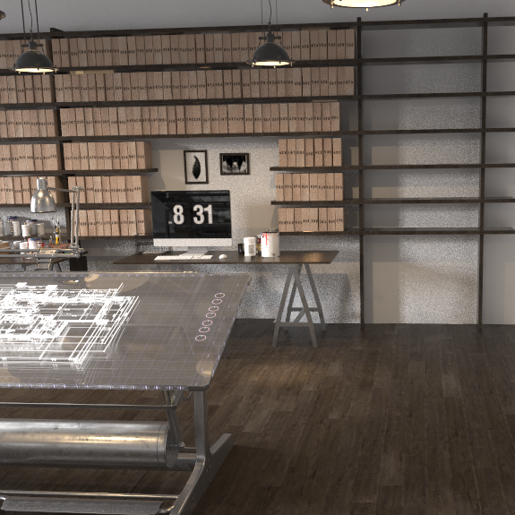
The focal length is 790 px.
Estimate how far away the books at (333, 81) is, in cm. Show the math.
Opposite edges: (333, 66), (333, 96)
Real span ≈ 23.2 cm
Apparent span = 96 − 66 = 30 px
Distance from the camera = focal length × real span ÷ apparent span = 790 × 23.2 ÷ 30 = 610.9 cm
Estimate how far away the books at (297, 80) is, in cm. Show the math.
Opposite edges: (296, 67), (297, 96)
Real span ≈ 23.2 cm
Apparent span = √((297 − 296)² + (96 − 67)²) = 29 px
Distance from the camera = focal length × real span ÷ apparent span = 790 × 23.2 ÷ 29 = 632.0 cm
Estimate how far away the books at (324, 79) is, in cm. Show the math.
Opposite edges: (323, 66), (323, 96)
Real span ≈ 23.3 cm
Apparent span = 96 − 66 = 30 px
Distance from the camera = focal length × real span ÷ apparent span = 790 × 23.3 ÷ 30 = 613.6 cm
